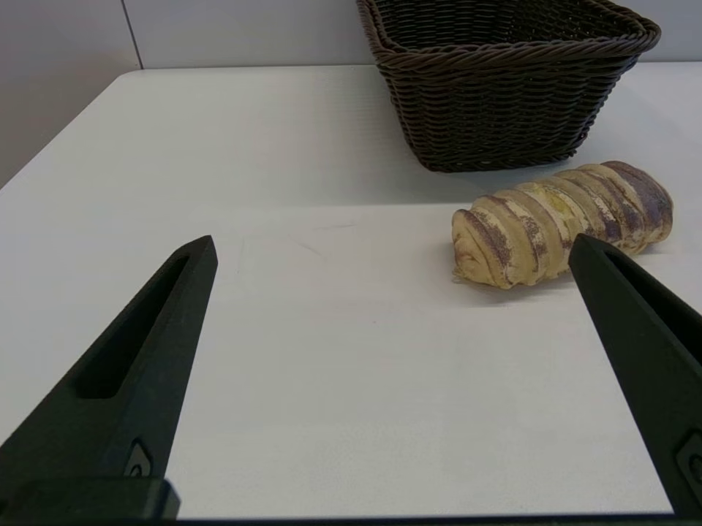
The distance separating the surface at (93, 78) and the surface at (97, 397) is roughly 647 mm.
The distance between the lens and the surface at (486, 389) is 230 mm.
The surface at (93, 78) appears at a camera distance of 602 mm.
